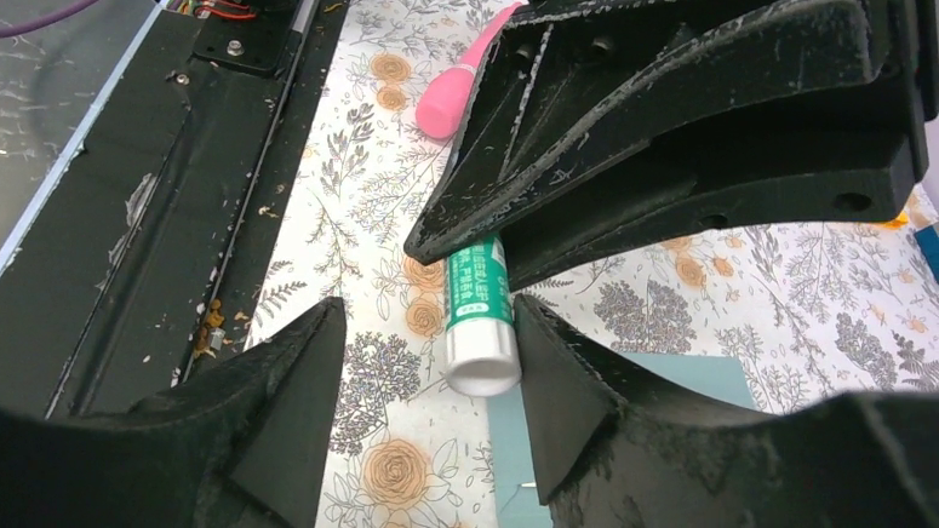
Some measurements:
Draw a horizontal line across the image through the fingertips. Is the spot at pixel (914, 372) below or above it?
below
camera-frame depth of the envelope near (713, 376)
41.0 centimeters
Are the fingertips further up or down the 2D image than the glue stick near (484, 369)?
up
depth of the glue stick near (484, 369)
13.1 centimeters
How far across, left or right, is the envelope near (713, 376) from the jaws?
right by 22.4 centimeters
